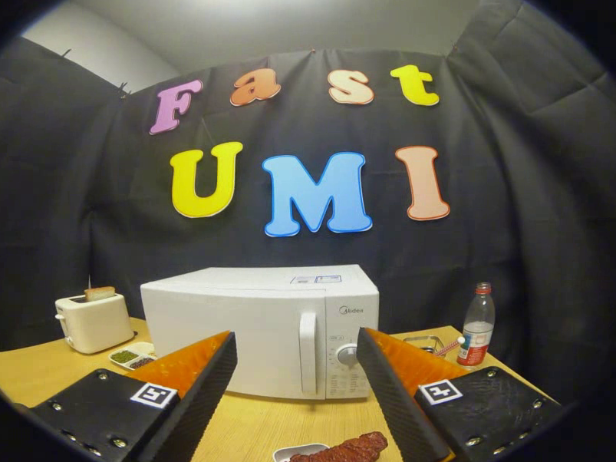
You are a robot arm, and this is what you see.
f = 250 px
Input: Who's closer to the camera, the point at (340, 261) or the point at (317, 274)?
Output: I'd say the point at (317, 274).
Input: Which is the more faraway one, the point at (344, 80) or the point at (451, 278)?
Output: The point at (344, 80) is the more distant one.
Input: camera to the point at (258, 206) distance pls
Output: 81 cm or so.
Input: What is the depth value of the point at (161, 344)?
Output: It's about 35 cm away.
